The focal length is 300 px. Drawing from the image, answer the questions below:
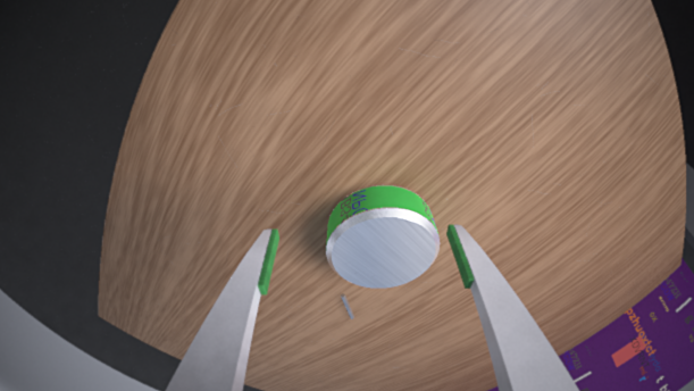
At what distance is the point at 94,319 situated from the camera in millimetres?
1767

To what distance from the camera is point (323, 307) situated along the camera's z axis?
1.036 feet

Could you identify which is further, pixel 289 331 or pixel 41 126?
pixel 41 126

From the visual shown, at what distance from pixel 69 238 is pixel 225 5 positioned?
1.844m

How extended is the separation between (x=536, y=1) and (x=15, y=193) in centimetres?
225.1

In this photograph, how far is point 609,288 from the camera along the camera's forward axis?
33.1 centimetres

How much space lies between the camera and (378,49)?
0.537 ft

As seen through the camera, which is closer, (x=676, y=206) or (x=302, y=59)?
(x=302, y=59)

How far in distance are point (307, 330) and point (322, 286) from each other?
9.7cm

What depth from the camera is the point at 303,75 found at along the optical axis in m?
0.173

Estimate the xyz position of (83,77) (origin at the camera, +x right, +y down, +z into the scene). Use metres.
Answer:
(-0.916, -0.409, 0.706)

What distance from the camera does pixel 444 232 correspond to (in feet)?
0.818

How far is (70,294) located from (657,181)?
2.974m

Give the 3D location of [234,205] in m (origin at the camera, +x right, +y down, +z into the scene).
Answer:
(-0.091, 0.008, 0.232)

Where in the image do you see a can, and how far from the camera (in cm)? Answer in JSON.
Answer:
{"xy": [382, 236], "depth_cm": 20.4}

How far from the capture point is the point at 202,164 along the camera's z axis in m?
0.209

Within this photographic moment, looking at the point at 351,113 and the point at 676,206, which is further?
the point at 676,206

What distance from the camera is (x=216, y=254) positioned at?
0.267 m
